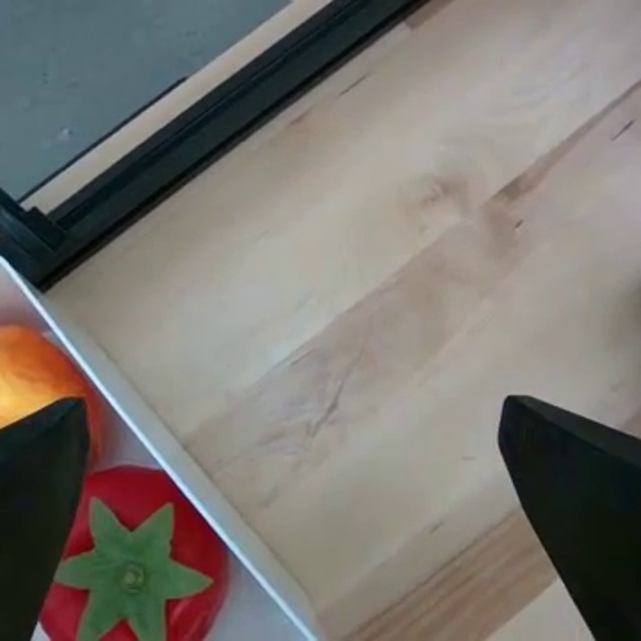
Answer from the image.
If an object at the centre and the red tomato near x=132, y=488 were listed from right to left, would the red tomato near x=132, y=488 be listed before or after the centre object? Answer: after
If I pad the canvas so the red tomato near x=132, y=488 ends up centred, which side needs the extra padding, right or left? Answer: left
